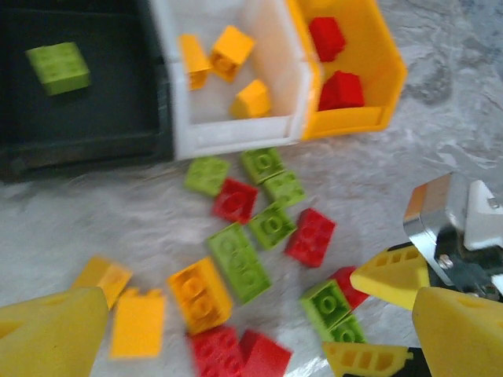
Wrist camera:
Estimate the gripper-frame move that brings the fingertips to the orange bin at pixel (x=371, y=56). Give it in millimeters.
Right: 125 mm, then up: 57 mm, then forward: 307 mm.
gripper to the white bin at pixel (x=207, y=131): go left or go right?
Left.
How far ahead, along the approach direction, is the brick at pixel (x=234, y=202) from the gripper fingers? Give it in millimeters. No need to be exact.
About 169 mm.
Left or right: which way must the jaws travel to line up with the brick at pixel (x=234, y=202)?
Left.
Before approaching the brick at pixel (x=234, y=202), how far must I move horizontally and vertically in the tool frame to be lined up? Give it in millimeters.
Left: 21 mm, then down: 55 mm.
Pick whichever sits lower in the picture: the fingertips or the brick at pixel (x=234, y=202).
The fingertips.
